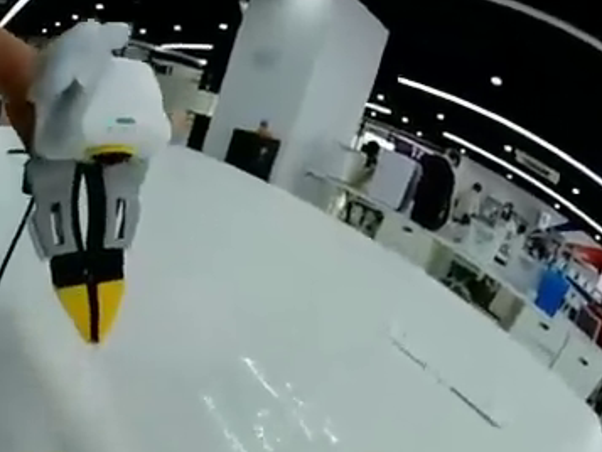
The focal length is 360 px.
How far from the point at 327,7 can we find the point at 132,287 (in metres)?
2.678

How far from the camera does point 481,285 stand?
414.8cm

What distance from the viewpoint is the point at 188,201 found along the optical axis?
0.849m

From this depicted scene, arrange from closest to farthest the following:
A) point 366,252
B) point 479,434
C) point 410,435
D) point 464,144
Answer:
point 410,435 < point 479,434 < point 366,252 < point 464,144

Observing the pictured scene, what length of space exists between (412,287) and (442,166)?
167.6 centimetres

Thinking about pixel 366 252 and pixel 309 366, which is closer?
pixel 309 366

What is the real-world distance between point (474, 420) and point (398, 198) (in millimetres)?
1991

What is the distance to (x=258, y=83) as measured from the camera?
8.783ft

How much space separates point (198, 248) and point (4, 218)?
347 mm

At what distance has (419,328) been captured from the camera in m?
0.695

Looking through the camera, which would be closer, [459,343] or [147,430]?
[147,430]

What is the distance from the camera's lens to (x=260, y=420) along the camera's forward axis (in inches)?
11.76

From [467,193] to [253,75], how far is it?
3.757 meters

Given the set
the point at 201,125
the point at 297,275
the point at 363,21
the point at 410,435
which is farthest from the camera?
the point at 201,125

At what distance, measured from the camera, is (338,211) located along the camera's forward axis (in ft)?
9.403

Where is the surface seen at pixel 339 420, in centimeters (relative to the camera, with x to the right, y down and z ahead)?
(5.1, 20.4, 34.2)

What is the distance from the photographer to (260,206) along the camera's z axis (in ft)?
3.532

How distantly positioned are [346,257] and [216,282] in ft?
1.615

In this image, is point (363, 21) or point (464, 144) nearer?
point (363, 21)

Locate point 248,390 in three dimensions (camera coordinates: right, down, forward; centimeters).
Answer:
(-4.8, 16.6, 33.1)

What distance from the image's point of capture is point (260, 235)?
0.814 metres

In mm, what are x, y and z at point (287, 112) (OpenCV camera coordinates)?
(-67, -858, 2598)

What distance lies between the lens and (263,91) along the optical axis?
2663 millimetres
